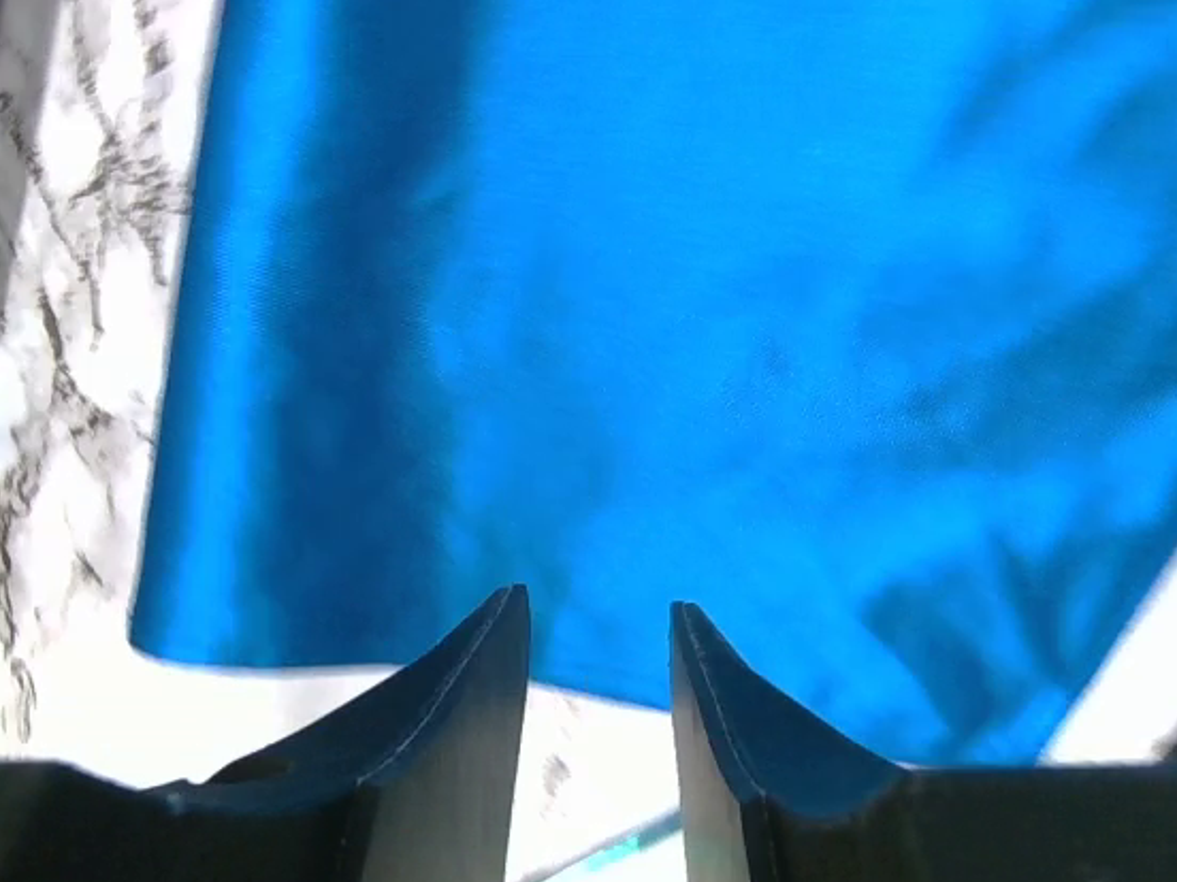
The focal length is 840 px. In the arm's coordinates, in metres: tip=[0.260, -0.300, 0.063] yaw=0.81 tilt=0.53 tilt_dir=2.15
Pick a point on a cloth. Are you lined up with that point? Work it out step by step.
Cloth: pixel (862, 324)
Where the gripper would land: (576, 533)
Gap right in the image ~ 0.063 m
Gap up in the image ~ 0.044 m
Image right, in the arm's axes = (cos(yaw), sin(yaw)) = (cos(0.81), sin(0.81)) = (0.689, 0.724)
Image up, in the arm's axes = (-sin(yaw), cos(yaw)) = (-0.724, 0.689)
Move = gap right * image right + gap up * image up = 0.063 * (0.689, 0.724) + 0.044 * (-0.724, 0.689) = (0.012, 0.076) m
Target = tip + move = (0.260, -0.300) + (0.012, 0.076) = (0.272, -0.224) m
Distance to move = sqrt(0.012**2 + 0.076**2) = 0.077 m
Lined up (within 0.02 m)? 0.077 >= 0.02, so no
